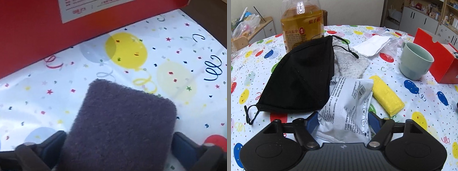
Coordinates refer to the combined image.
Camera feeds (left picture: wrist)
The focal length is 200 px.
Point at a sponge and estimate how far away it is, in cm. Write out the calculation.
Pixel: (123, 136)
Edges: (70, 128), (166, 156)
Size in the image = sqrt((166 - 70)**2 + (156 - 128)**2) = 100 px
Real size ~ 6.2 cm
Depth = focal length * real size / size in the image = 200 * 6.2 / 100 = 12.4 cm
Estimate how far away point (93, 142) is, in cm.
11.8
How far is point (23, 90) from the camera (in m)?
0.18
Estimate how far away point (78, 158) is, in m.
0.11
